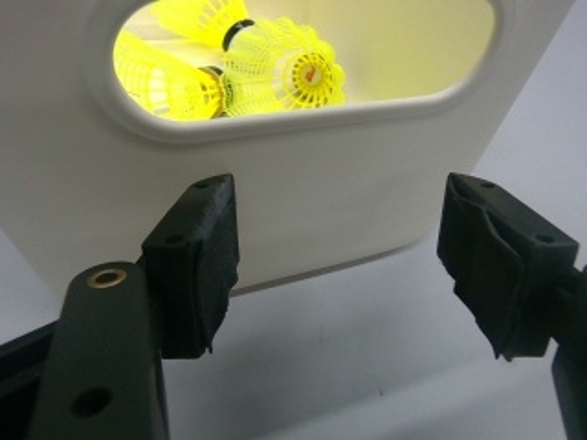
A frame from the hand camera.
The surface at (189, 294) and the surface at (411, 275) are 12 cm apart.
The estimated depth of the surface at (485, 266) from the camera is 8 cm.
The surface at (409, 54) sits 20 cm from the camera.
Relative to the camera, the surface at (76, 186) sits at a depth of 10 cm.
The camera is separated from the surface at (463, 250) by 9 cm.
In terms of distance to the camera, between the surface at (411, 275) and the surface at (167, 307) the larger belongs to the surface at (411, 275).
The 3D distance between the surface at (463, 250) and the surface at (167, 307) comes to 7 cm.
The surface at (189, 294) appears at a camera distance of 8 cm.
